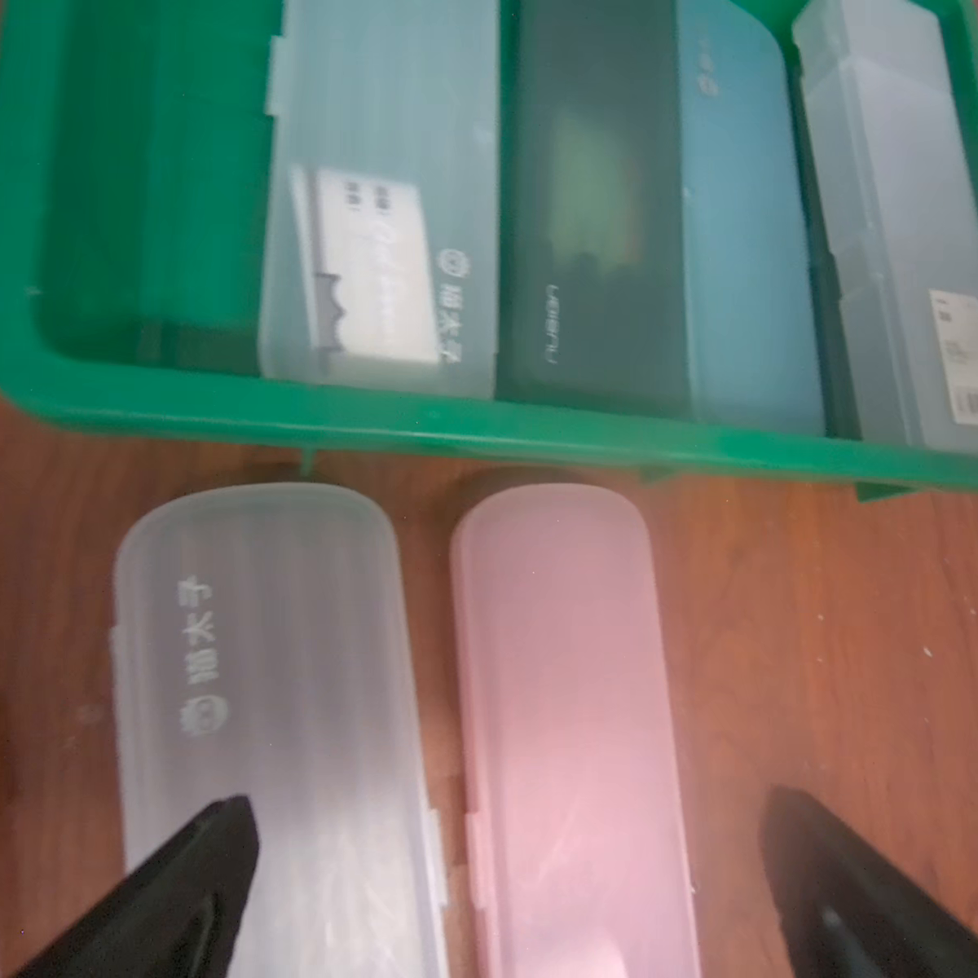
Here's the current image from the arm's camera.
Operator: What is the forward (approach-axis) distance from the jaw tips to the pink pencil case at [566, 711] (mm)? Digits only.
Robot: 74
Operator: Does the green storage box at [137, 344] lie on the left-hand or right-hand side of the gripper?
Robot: left
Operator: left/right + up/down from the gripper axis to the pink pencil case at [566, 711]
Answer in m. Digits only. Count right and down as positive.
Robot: (+0.018, +0.054)
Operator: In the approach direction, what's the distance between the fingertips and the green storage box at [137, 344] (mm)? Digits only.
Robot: 102
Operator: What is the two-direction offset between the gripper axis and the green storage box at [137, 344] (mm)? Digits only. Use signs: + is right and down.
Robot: (-111, -54)
